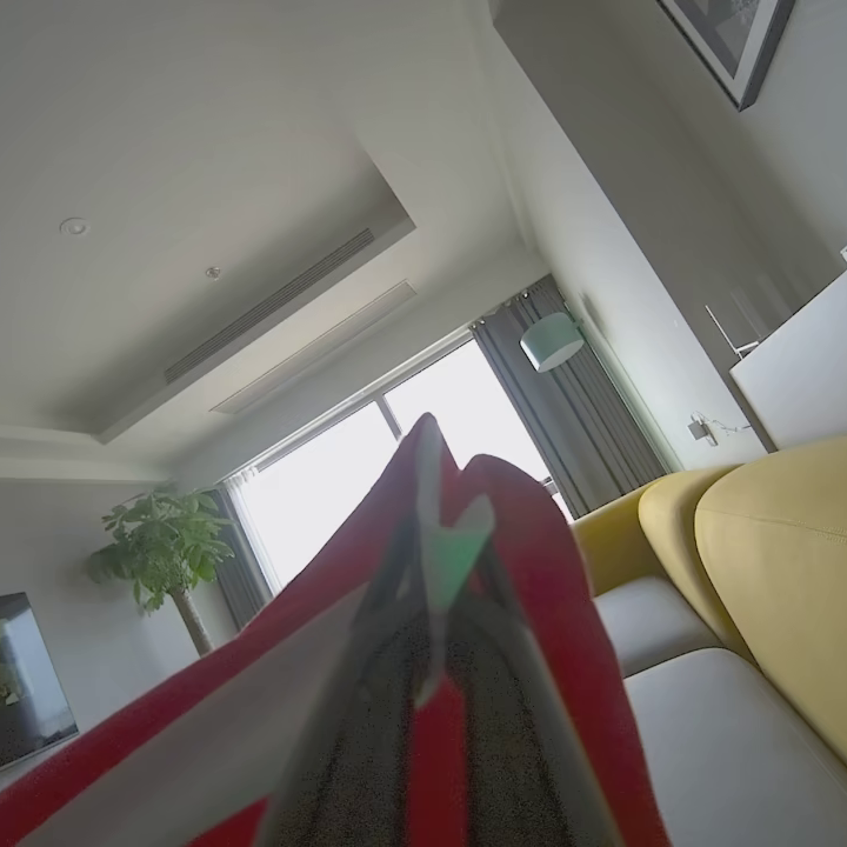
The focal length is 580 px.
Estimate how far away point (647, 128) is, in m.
1.500
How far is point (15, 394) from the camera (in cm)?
259.8
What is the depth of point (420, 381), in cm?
349.2
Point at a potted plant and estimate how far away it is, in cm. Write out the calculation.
Location: (165, 551)
Endpoints: (101, 548), (215, 576)
Size in the image = sqrt((215 - 101)^2 + (576 - 548)^2) = 117 px
Actual size: about 61.3 cm
Depth = focal length * actual size / size in the image = 580 * 61.3 / 117 = 303.9 cm
